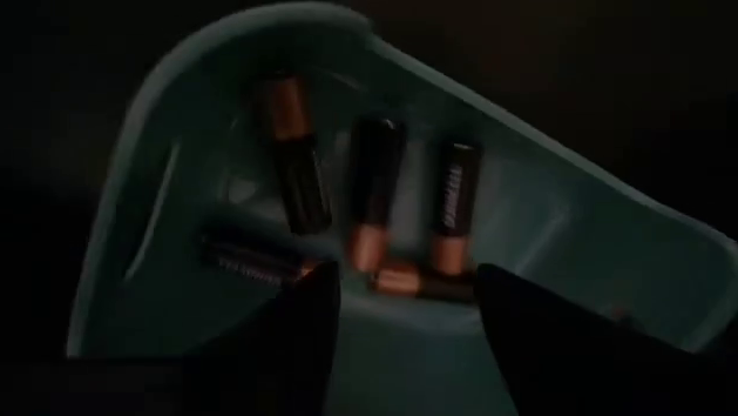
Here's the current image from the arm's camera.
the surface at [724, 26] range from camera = 0.144 m
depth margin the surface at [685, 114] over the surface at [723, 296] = 0.056 m
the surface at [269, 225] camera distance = 0.140 m
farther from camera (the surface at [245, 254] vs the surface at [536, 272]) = the surface at [536, 272]
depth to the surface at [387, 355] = 0.155 m
